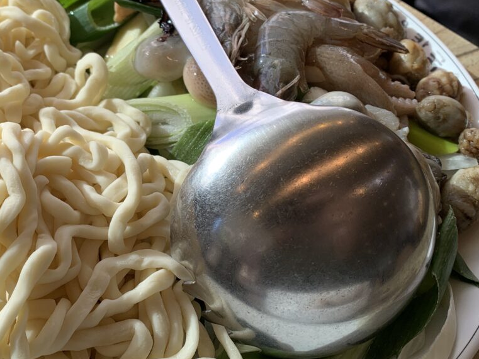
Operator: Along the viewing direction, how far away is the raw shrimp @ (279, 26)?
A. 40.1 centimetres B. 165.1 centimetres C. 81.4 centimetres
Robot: A
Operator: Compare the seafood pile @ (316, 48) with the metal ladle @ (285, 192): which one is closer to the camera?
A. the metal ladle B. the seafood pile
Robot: A
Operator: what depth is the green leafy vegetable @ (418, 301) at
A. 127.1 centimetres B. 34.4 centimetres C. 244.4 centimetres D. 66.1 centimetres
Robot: B
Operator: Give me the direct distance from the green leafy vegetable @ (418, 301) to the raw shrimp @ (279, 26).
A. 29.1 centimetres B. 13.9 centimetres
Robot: B
